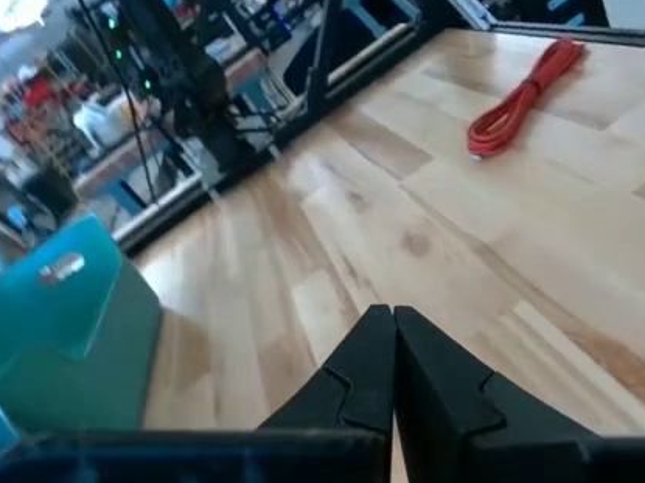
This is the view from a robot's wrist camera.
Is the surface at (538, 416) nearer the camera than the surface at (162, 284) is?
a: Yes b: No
a
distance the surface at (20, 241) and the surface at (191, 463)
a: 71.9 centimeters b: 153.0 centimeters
a
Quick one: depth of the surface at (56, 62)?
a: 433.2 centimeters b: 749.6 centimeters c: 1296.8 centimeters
a
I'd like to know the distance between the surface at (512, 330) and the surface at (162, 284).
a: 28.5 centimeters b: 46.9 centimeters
b
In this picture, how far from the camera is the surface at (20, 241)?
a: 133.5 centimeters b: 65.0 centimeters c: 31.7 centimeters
b
